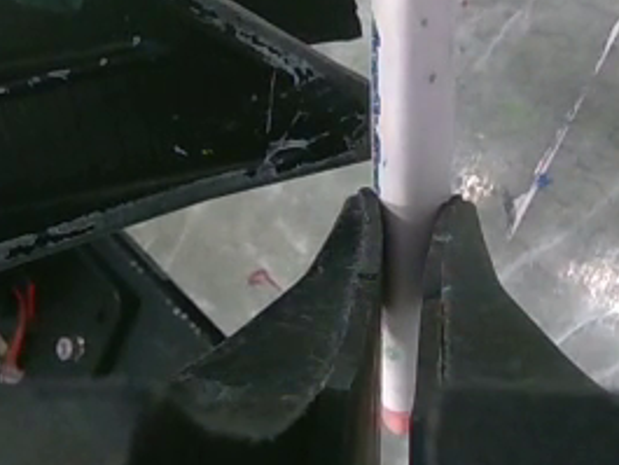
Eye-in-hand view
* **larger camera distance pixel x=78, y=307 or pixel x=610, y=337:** pixel x=78, y=307
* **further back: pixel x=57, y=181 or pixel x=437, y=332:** pixel x=57, y=181
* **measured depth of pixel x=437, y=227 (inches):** 5.0
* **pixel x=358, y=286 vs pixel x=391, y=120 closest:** pixel x=358, y=286
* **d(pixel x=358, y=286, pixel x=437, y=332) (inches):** 0.6
